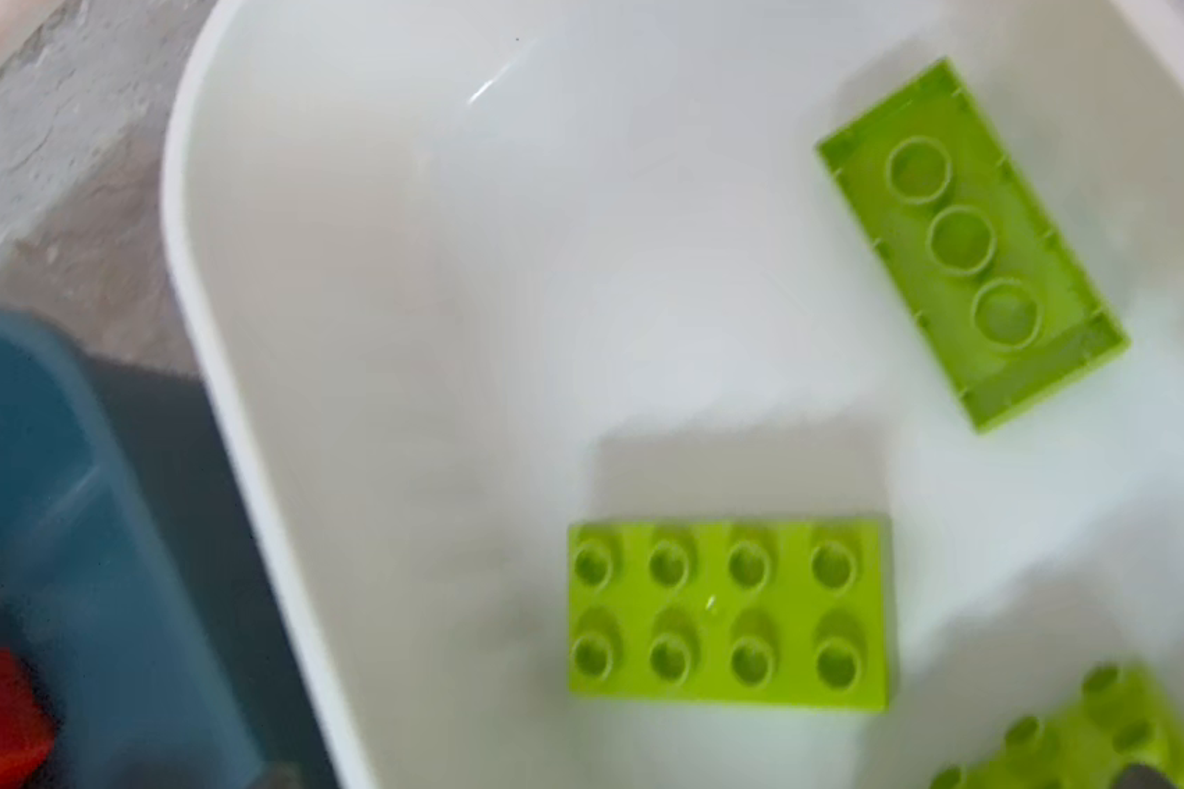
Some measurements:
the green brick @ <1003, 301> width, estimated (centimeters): 3.1
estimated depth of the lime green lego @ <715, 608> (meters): 0.178
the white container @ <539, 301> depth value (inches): 8.7
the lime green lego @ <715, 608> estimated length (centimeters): 6.2
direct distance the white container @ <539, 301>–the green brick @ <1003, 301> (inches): 4.2
